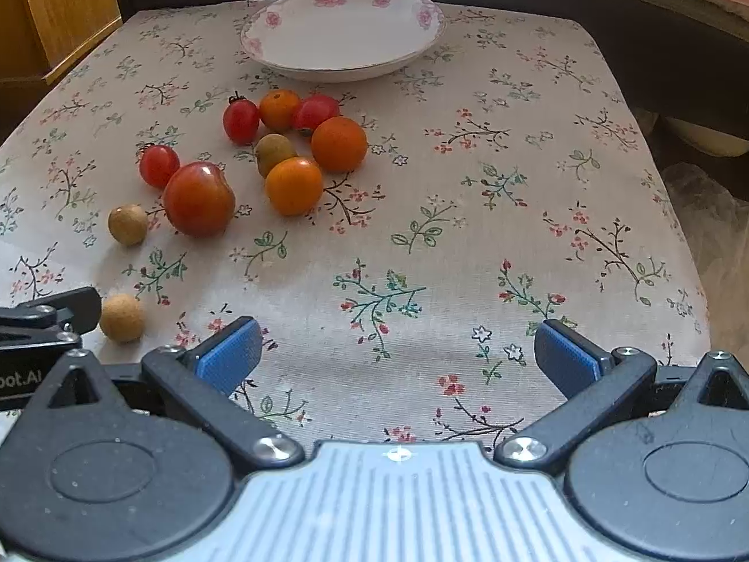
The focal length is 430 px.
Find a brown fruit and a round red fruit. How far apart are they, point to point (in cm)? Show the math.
Brown fruit: at (122, 322), depth ≈ 17.8 cm
Round red fruit: at (316, 108), depth ≈ 27.3 cm
Offset across the image ≈ 15.1 cm
Depth offset = 27.3 − 17.8 = 9.5 cm
Distance = √(offset across the image² + depth offset²) = √(15.1² + 9.5²) = 17.8 cm
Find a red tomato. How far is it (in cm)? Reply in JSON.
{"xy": [198, 199], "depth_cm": 21.1}
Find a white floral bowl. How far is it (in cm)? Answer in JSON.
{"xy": [335, 33], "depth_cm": 37.4}
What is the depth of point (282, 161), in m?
0.23
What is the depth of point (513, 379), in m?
0.18
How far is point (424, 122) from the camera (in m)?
0.30
